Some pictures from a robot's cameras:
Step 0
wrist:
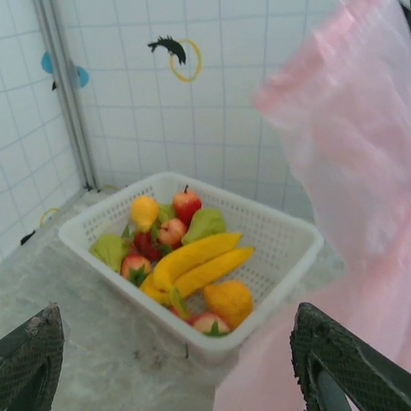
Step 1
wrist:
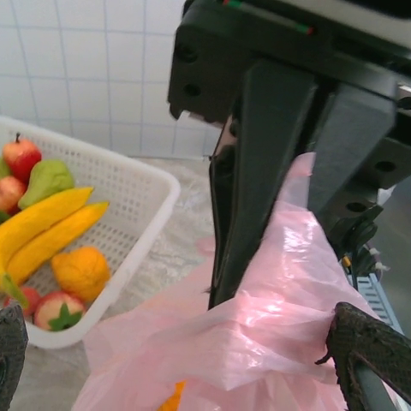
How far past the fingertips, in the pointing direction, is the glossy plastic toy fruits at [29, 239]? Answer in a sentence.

The glossy plastic toy fruits at [29, 239] lie ahead of the gripper tips, along the gripper axis, by 287 mm.

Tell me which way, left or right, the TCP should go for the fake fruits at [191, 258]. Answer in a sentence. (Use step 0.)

The lateral correction needed for the fake fruits at [191, 258] is to the right.

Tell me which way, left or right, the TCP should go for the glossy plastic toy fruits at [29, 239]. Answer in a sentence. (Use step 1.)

With respect to the fingers, the glossy plastic toy fruits at [29, 239] are located on the left.

